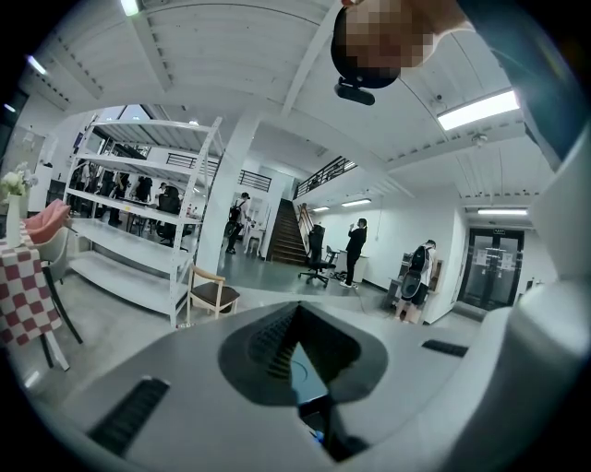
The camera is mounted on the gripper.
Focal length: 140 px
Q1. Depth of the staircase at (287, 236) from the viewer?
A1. I'd estimate 3.85 m.

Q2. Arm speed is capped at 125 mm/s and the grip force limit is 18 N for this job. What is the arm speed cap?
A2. The arm speed is capped at 125 mm/s.

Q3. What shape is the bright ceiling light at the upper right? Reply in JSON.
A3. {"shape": "rectangular"}

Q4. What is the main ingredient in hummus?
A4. Chickpeas

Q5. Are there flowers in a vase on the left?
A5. Yes, there are flowers in a vase on the left.

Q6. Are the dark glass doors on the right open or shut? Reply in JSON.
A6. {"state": "shut"}

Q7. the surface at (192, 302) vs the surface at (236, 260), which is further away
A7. The surface at (236, 260) sits farther back.

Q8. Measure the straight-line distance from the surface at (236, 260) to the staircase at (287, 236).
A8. Looks like 1.61 m.

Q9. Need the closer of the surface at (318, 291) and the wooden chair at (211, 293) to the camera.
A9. The nearer one is the wooden chair at (211, 293).

